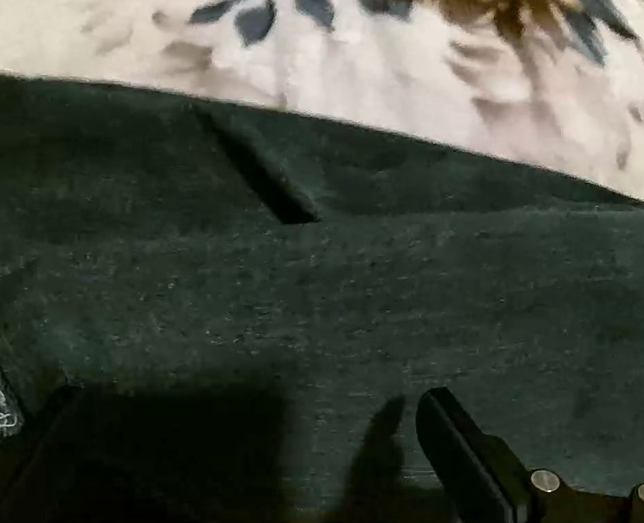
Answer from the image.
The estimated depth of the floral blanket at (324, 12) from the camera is 16.2 cm.
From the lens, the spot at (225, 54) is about 15.8 cm away.
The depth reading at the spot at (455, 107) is 15.6 cm.
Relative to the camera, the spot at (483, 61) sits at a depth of 15.9 cm.
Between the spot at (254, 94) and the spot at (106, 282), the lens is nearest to the spot at (106, 282).
